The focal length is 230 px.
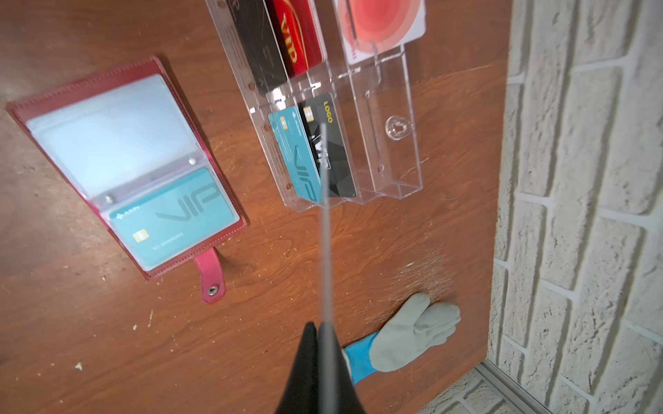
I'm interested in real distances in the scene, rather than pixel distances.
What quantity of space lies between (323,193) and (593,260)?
1.359 feet

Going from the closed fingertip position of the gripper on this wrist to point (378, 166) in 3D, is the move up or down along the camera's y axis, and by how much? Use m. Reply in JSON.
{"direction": "up", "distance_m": 0.081}

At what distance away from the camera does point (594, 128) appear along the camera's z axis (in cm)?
29.3

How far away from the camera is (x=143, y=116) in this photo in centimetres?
18.9

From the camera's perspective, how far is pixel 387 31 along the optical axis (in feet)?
0.52

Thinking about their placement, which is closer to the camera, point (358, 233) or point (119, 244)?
point (119, 244)

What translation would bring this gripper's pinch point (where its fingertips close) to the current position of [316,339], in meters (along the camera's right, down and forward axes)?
(0.001, -0.005, -0.013)

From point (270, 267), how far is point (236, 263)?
4.0cm

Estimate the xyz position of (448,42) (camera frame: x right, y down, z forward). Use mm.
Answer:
(164, -188, 293)

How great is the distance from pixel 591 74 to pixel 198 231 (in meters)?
0.48

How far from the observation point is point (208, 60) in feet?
0.67

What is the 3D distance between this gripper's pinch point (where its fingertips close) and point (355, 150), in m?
0.14

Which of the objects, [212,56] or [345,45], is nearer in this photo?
[345,45]

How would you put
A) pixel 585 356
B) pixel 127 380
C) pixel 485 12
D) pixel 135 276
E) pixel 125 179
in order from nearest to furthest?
pixel 125 179 < pixel 135 276 < pixel 127 380 < pixel 485 12 < pixel 585 356

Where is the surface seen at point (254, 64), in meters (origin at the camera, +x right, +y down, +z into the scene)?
(-0.056, -0.113, 0.205)

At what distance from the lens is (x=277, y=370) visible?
0.32 m

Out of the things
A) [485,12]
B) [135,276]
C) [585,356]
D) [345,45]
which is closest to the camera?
[345,45]

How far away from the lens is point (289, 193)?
26.2 cm

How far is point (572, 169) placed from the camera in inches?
12.69

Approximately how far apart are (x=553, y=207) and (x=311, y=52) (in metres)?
0.42

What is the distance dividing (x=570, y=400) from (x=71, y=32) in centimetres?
82.1

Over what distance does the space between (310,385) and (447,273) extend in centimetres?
42.1

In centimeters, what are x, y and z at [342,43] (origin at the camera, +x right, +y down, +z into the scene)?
(1.8, -11.0, 17.3)

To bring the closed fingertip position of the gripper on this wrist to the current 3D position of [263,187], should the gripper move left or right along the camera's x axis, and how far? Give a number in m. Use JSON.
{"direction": "left", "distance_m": 0.057}

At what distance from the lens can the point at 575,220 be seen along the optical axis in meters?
0.34

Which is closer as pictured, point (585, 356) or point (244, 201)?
point (244, 201)

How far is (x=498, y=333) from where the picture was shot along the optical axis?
51.5 cm
